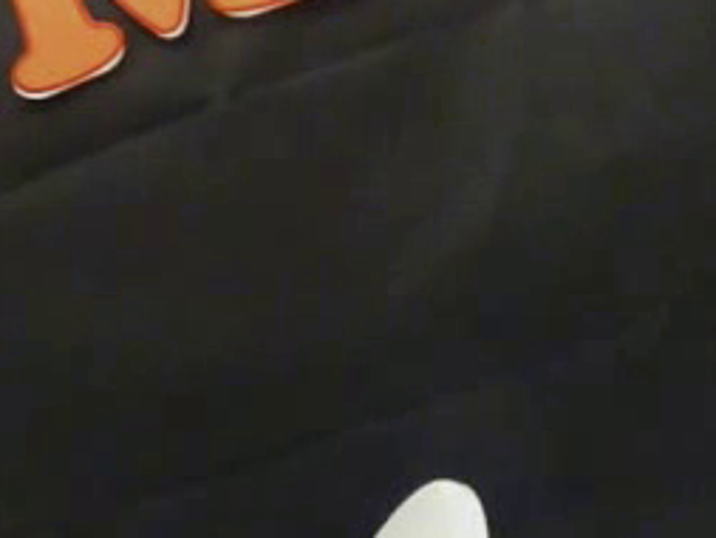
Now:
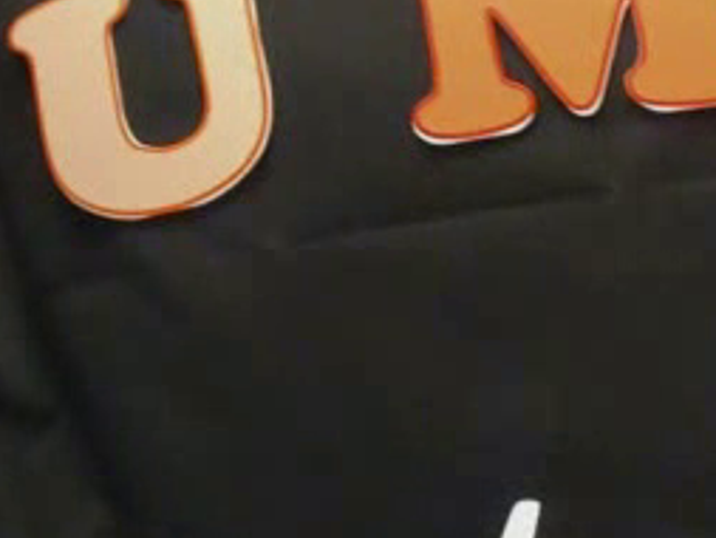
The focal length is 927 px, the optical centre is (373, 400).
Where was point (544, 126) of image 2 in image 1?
[137, 56]
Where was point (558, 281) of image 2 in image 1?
[183, 206]
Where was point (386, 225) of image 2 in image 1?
[15, 187]
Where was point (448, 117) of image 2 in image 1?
[44, 70]
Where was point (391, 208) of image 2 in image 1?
[16, 169]
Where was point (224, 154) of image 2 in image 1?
out of view
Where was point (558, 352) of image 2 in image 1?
[202, 275]
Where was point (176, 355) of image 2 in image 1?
out of view
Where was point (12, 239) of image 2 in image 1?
out of view
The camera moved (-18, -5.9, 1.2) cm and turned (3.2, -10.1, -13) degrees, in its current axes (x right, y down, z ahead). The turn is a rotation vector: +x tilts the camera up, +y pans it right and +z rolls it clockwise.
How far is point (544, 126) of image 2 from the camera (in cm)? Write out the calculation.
Same point in image 1: (137, 56)
Lens distortion: too large to triangulate
Estimated depth ≈ 94.3 cm
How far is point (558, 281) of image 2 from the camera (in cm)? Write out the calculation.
Same point in image 1: (183, 206)
Lens distortion: too large to triangulate
Estimated depth ≈ 98.5 cm
